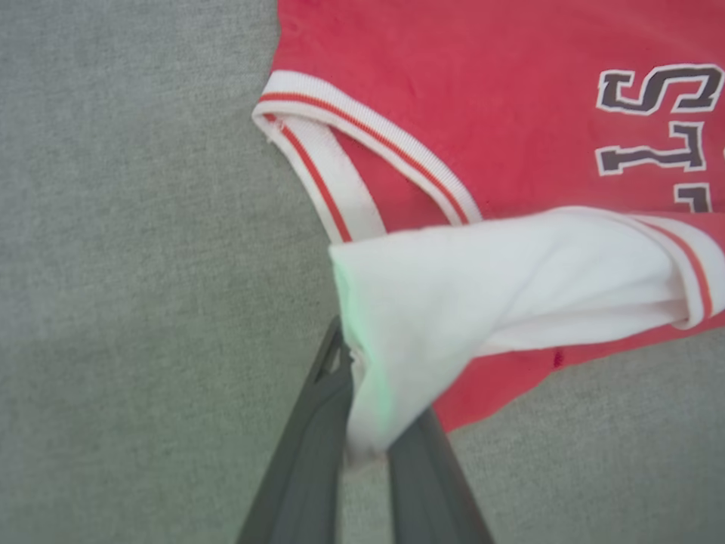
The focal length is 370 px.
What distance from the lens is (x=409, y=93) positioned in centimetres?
15.1

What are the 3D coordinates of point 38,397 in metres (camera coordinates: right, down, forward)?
(-0.122, 0.047, 0.136)

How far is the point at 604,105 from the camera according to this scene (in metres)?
0.16

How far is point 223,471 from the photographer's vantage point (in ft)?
0.46

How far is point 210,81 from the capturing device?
155 millimetres

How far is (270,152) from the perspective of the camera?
0.15 metres

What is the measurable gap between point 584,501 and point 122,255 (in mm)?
217

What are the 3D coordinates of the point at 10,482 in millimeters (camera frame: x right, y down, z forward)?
(-133, 80, 134)

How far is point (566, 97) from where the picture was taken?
159 millimetres

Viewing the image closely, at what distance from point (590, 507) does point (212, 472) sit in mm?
159

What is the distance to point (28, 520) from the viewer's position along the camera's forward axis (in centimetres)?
13.4

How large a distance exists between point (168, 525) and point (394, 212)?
148 millimetres

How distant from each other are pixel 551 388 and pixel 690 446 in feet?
0.25

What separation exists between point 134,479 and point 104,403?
0.101 ft

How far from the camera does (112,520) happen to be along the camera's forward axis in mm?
136

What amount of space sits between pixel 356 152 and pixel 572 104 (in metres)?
0.10

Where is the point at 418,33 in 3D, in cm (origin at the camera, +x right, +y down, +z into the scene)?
(2.4, -10.5, 15.6)

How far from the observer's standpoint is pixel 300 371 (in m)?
0.14
